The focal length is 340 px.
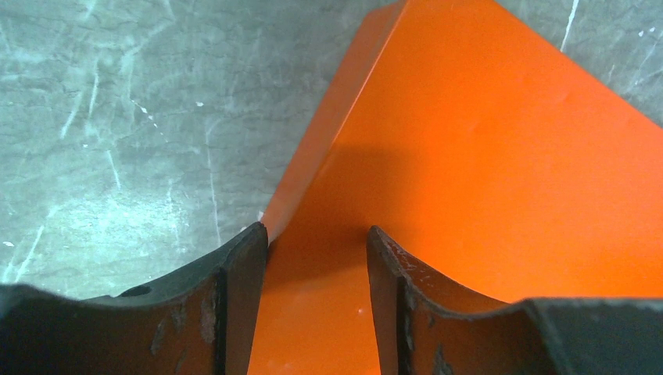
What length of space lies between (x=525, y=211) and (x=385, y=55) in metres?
0.104

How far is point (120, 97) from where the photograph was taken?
6.39 inches

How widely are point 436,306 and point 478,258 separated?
0.115 metres

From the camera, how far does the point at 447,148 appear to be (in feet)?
0.471

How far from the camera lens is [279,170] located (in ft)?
0.648

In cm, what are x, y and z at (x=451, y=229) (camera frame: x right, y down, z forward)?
(5.6, 1.8, 15.5)

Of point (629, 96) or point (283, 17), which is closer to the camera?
point (283, 17)

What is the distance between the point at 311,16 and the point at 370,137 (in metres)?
0.086

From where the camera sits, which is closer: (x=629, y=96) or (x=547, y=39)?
(x=547, y=39)

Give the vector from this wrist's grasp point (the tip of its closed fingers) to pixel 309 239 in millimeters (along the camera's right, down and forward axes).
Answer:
(-2, 3, -12)

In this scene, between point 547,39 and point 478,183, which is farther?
point 547,39

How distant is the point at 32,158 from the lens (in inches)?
6.29

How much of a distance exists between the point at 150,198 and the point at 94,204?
27 millimetres

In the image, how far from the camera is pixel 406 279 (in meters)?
0.086

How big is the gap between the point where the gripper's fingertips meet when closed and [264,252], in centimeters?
2.6

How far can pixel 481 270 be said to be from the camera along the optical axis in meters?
0.167

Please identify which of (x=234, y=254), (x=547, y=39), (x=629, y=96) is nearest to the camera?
(x=234, y=254)

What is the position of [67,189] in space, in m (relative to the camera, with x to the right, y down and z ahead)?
(-0.133, 0.000, 0.168)

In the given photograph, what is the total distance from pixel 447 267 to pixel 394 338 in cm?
8.6

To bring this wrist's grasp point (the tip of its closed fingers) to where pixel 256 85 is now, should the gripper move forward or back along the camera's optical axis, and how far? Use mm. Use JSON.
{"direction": "forward", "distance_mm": 29}

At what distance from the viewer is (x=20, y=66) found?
14.8 centimetres

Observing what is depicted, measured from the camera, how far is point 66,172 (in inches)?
6.53

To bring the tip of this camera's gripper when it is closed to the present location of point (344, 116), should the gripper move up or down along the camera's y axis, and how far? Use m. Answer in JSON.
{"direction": "up", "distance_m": 0.046}

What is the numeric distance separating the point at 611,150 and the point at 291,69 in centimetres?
17.0

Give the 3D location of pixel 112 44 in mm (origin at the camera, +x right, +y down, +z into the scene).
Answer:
(-101, -67, 155)

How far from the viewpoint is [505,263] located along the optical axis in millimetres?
171

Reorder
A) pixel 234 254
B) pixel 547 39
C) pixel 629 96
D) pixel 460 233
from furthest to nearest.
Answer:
pixel 629 96, pixel 547 39, pixel 460 233, pixel 234 254
